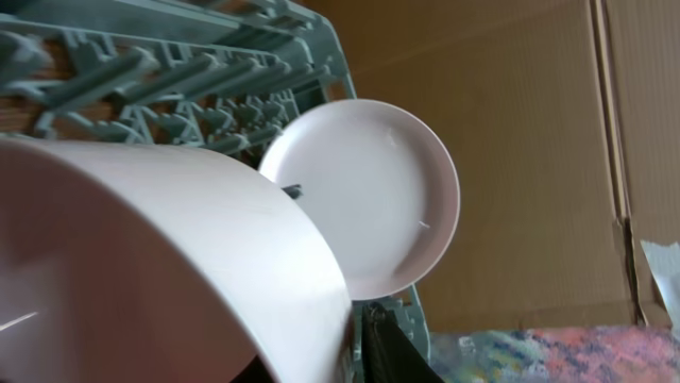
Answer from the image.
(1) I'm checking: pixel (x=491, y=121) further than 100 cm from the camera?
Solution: no
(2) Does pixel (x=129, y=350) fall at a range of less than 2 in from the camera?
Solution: no
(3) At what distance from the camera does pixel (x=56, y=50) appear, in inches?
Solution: about 8 in
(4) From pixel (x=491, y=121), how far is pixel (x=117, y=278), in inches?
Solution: about 25 in
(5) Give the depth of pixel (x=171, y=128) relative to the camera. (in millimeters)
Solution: about 260 mm
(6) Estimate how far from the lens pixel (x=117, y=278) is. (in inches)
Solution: about 4 in
